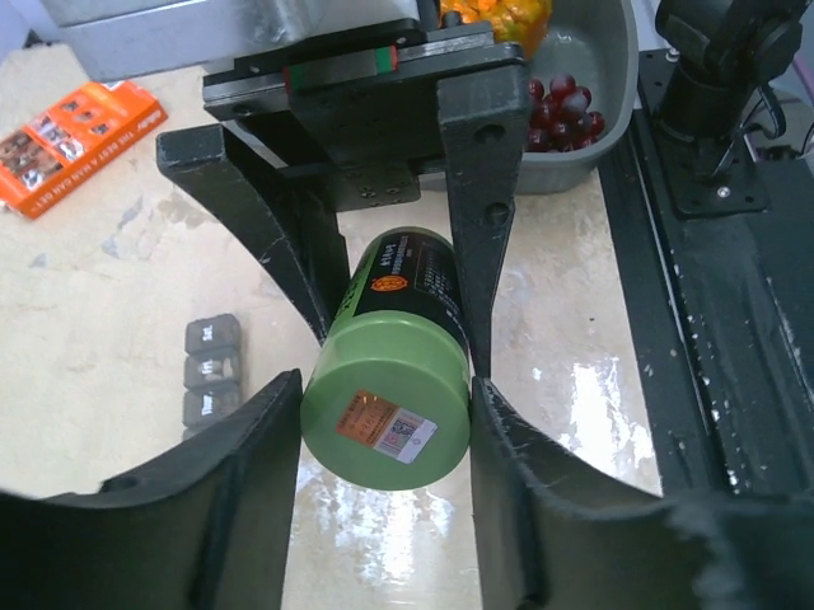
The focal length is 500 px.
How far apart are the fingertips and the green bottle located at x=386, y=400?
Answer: 1.3 centimeters
